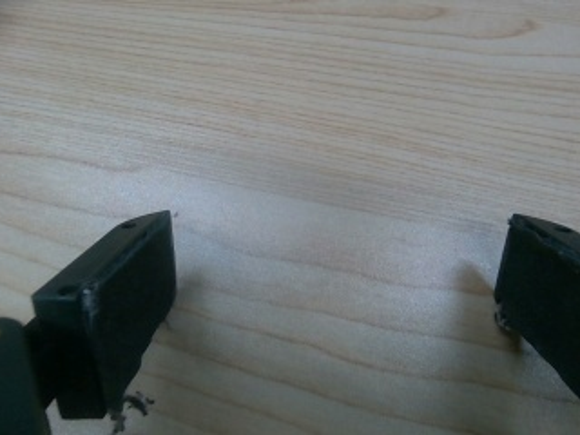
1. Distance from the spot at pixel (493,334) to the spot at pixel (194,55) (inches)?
Roughly 5 inches.
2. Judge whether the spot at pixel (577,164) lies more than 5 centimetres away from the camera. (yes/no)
yes
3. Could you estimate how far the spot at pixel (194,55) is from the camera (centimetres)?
Maybe 14 centimetres.
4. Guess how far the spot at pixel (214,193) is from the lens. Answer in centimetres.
11 centimetres, roughly.
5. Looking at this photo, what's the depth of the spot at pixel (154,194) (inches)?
Depth: 5 inches.
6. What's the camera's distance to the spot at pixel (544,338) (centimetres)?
Estimated at 7 centimetres.
